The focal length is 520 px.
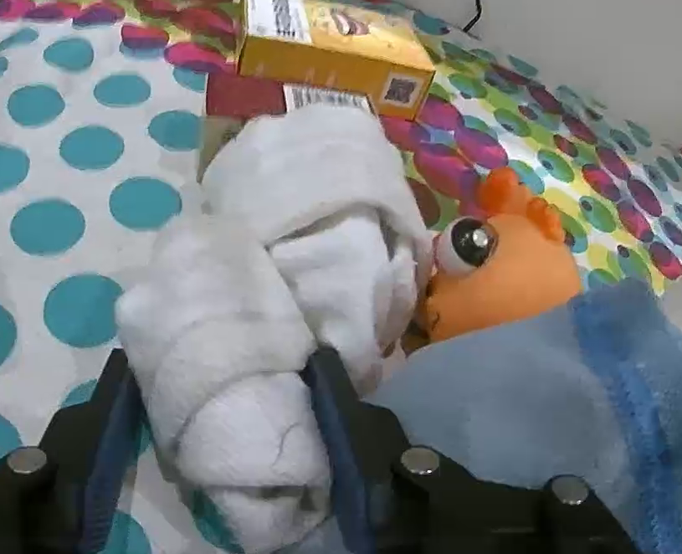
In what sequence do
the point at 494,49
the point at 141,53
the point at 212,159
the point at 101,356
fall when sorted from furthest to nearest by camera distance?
1. the point at 494,49
2. the point at 141,53
3. the point at 212,159
4. the point at 101,356

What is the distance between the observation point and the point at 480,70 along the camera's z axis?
295 millimetres

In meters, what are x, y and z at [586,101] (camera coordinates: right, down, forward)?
(0.183, -0.117, 0.326)

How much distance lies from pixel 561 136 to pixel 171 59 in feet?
0.728

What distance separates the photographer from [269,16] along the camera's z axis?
20.0 centimetres

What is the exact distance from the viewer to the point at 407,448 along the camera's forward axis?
0.087 meters

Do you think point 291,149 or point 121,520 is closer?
point 121,520

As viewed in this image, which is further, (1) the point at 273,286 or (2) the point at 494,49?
(2) the point at 494,49

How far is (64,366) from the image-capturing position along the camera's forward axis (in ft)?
0.392

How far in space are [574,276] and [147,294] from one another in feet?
0.347

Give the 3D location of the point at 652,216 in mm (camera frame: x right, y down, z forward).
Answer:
(187, -29, 262)

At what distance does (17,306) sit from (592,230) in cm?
24.2

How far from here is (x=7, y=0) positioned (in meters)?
0.209

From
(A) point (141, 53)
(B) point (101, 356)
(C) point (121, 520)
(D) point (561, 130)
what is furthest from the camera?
(D) point (561, 130)

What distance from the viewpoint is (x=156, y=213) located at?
158mm

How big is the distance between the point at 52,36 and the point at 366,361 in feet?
0.670

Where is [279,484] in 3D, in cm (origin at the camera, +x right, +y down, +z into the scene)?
(-1.0, 3.9, 9.1)

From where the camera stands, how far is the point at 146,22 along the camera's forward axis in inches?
8.82

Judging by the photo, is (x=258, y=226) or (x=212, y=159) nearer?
(x=258, y=226)

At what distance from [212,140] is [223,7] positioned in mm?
147

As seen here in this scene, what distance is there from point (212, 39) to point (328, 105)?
0.411 feet

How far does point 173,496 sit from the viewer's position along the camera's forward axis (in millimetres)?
112

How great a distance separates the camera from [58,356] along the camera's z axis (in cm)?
12.1
